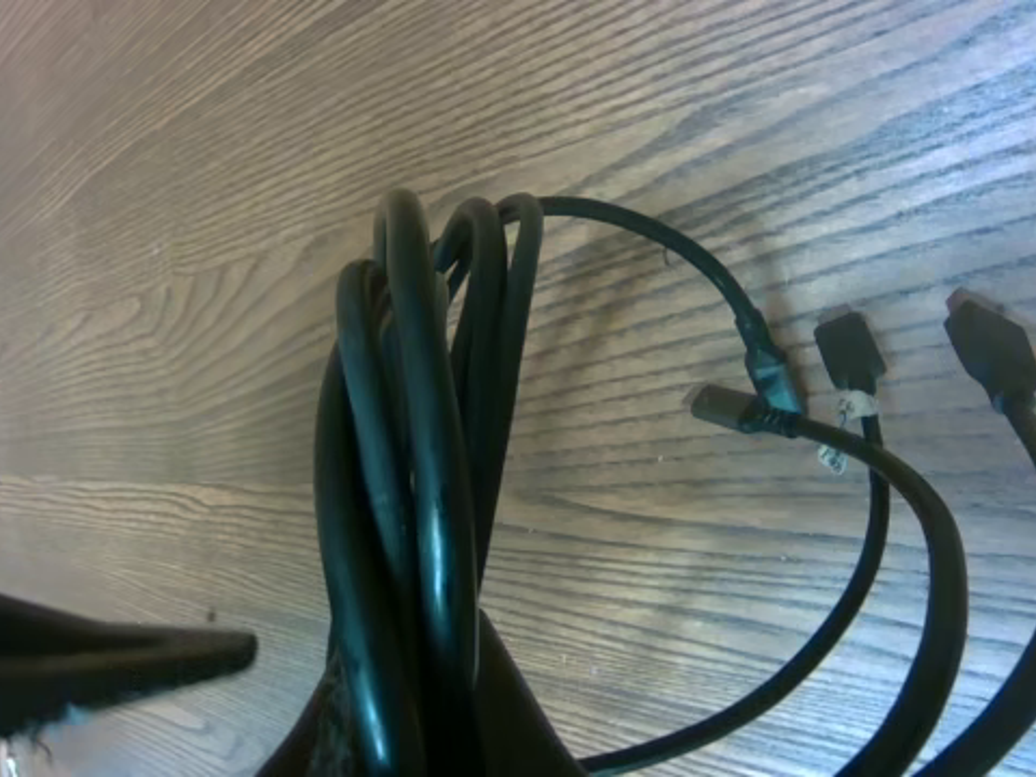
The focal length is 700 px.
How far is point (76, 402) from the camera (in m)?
0.529
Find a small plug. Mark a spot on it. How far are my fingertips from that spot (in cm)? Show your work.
Where the fingertips would meet: at (443, 642), depth ≈ 9.5 cm
Small plug: at (991, 342), depth ≈ 17.1 cm
Forward = object depth - fingertip depth = 17.1 - 9.5 = 7.6 cm
Right of the fingertips ≈ 13.5 cm
Down from the fingertips ≈ -4.5 cm
Total distance = sqrt(forward^2 + right^2 + down^2) = sqrt(7.6^2 + 13.5^2 + (-4.5)^2) = 16.1 cm
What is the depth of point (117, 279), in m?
0.462
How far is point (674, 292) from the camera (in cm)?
22.2
